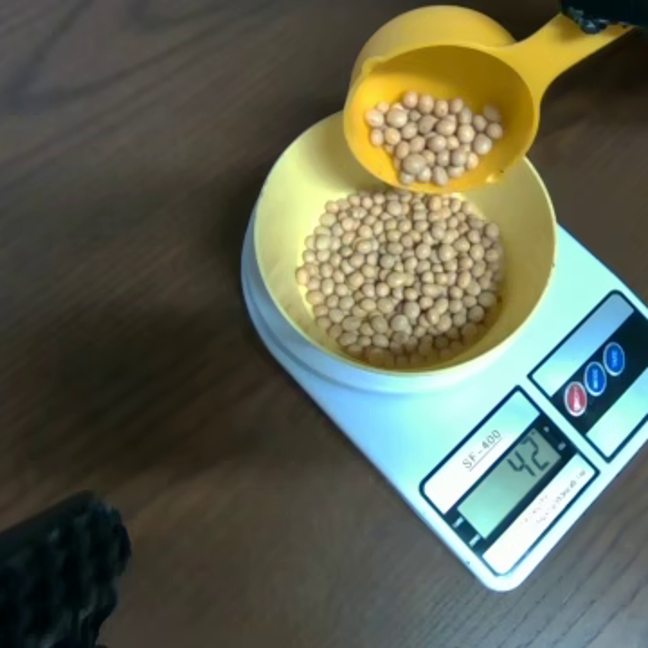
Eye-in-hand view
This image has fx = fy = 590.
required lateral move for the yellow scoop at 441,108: Right.
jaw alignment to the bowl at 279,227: Left 2.1 in, up 0.0 in.
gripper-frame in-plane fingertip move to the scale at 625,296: Right 4.5 in, down 1.8 in.
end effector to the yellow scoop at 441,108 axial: 5.6 in.
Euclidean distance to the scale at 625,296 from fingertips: 9.4 in.
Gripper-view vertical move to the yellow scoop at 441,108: Up.
